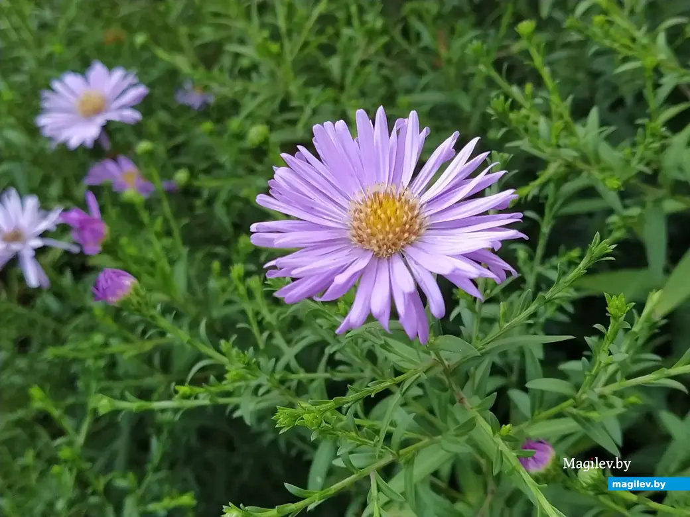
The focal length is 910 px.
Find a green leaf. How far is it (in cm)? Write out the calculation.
Position in the image: (523, 341)
Edge pixels: (486, 346), (573, 335)
Span in the image = √((573 - 486)² + (346 - 335)²) = 88 px
Physical span ≈ 1.4 cm
Depth = focal length × physical span / span in the image = 910 × 1.4 / 88 = 14.5 cm
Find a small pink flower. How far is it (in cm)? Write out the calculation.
Position in the image: (123, 176)
Edge pixels: (89, 169), (176, 189)
Span in the image = √((176 - 89)² + (189 - 169)²) = 89 px
Physical span ≈ 2.5 cm
Depth = focal length × physical span / span in the image = 910 × 2.5 / 89 = 25.6 cm
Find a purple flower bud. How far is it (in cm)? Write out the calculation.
Position in the image: (87, 226)
Edge pixels: (86, 191), (93, 254)
Span in the image = √((93 - 86)² + (254 - 191)²) = 63 px
Physical span ≈ 1.4 cm
Depth = focal length × physical span / span in the image = 910 × 1.4 / 63 = 20.2 cm
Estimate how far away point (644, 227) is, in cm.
19.0
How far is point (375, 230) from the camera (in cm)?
15.1
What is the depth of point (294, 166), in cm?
14.4
